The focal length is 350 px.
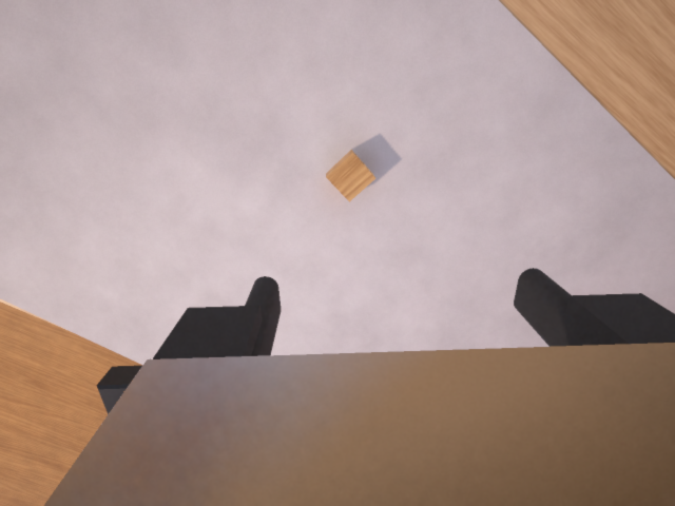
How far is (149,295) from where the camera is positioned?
0.31 metres

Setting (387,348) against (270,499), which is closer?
(270,499)

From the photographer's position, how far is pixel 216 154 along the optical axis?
0.851 ft

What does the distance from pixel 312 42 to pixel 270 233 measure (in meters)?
0.14

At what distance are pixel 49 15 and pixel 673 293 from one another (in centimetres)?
53.1

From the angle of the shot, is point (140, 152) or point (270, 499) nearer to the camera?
point (270, 499)

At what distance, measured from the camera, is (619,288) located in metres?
0.31

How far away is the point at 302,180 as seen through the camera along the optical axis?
0.27 metres

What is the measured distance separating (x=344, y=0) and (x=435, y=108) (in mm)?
91

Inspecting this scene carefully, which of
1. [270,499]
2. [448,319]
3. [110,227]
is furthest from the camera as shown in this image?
[448,319]

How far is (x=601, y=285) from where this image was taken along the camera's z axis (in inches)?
12.29

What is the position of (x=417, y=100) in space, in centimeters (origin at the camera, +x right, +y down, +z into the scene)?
(5.6, -10.7, 24.7)

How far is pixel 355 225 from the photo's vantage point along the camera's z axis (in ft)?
0.93

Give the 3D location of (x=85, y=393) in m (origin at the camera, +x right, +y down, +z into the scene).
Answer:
(-0.919, 0.514, 1.279)

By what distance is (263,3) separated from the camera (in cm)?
22.2

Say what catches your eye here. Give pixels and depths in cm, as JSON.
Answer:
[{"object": "block", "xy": [350, 175], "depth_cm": 25.3}]

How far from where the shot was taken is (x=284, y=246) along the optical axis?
29.1 centimetres

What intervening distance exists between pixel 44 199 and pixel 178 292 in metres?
0.12
